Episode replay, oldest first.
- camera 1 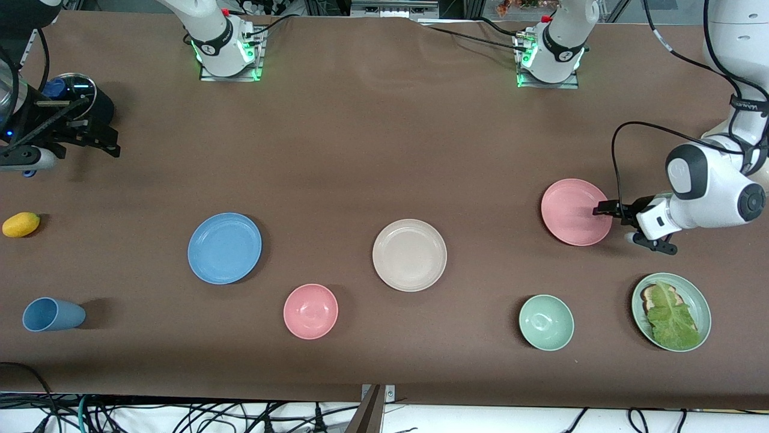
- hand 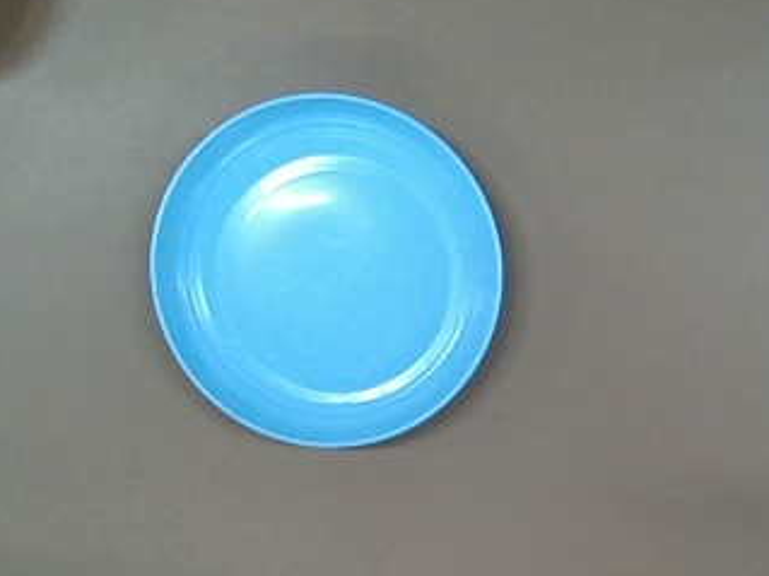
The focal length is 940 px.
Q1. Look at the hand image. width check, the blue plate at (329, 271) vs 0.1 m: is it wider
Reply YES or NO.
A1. YES

